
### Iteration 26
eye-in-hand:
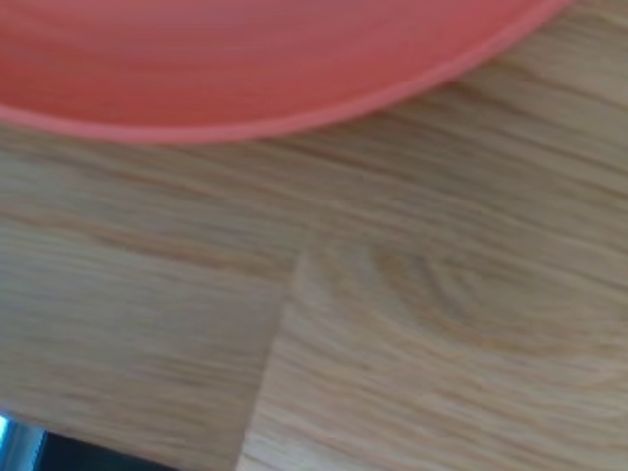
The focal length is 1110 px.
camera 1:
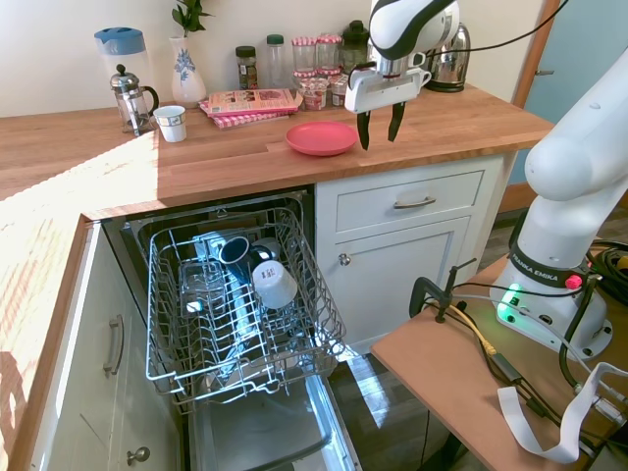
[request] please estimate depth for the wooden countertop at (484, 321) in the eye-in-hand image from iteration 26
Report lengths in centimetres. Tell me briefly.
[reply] Roughly 22.6 cm.

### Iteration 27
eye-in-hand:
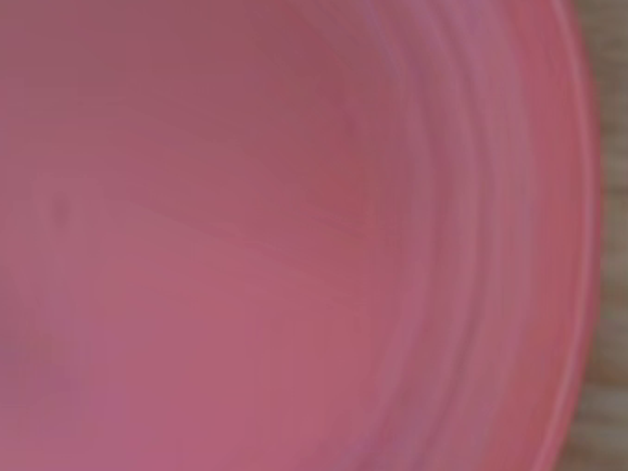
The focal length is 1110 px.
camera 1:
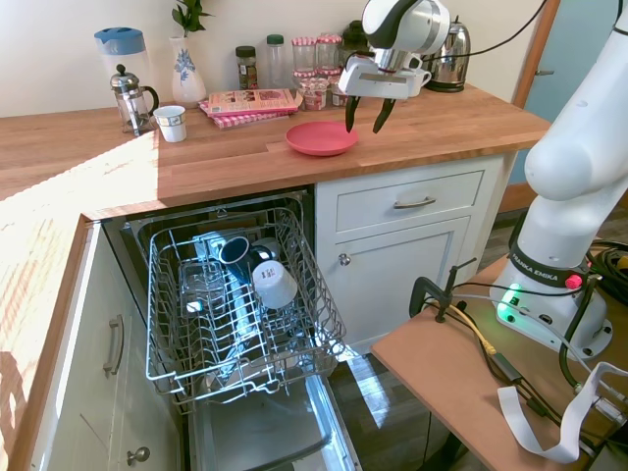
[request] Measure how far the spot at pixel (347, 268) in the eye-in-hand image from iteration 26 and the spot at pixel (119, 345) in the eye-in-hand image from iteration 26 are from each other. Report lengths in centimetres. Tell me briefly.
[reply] It comes to 4.9 cm.
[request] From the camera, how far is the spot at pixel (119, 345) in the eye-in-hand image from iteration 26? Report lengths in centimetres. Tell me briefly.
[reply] Depth: 22.4 cm.
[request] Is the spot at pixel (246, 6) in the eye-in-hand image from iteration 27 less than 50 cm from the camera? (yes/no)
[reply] yes
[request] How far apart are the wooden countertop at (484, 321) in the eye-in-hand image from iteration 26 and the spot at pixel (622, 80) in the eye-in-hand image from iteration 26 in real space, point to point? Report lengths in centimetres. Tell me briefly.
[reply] I'd say 5.6 cm.
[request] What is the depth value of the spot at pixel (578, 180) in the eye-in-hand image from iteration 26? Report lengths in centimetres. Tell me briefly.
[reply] About 22.6 cm.
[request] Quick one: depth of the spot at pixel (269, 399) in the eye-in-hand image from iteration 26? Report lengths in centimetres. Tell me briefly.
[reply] That's 22.5 cm.
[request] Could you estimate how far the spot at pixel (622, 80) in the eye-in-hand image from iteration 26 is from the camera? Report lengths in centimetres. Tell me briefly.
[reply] It's about 22.5 cm away.
